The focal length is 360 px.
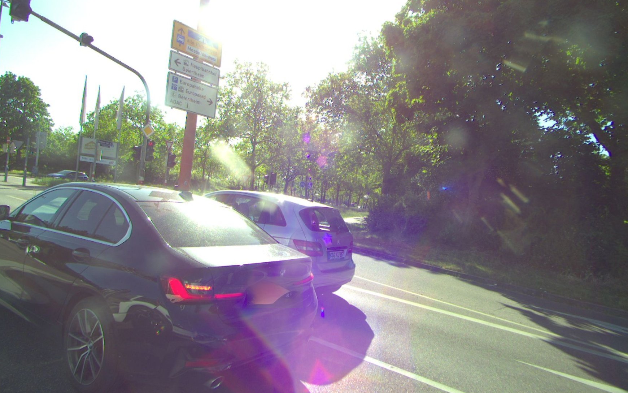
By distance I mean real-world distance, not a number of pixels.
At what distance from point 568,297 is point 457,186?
8625 mm

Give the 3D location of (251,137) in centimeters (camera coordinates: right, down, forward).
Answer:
(-596, -543, 3410)

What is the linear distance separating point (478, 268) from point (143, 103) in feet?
129

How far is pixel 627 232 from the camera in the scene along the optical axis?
38.7 feet

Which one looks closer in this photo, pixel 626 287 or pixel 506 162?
pixel 626 287

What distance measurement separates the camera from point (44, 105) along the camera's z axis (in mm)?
57099

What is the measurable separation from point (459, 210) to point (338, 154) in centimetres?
1727

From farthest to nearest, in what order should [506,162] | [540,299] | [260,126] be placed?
[260,126], [506,162], [540,299]

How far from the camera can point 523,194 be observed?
669 inches

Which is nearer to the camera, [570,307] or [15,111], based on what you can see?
[570,307]

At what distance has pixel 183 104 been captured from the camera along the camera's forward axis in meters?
12.9

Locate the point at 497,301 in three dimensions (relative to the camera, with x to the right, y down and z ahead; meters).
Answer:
(4.04, 2.22, 7.81)

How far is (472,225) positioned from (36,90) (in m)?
65.7

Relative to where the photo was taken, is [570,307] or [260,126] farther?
[260,126]

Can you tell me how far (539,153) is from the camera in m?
14.1

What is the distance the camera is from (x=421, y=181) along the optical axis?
1932cm

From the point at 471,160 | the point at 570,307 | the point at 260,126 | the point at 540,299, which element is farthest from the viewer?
the point at 260,126

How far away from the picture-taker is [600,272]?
10.6m

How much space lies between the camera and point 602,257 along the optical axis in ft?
35.3

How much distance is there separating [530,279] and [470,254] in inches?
94.8

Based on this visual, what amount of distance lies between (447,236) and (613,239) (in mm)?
4985

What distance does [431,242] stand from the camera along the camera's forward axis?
47.9 feet

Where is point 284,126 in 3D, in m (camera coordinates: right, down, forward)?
(-2.85, -6.46, 34.34)
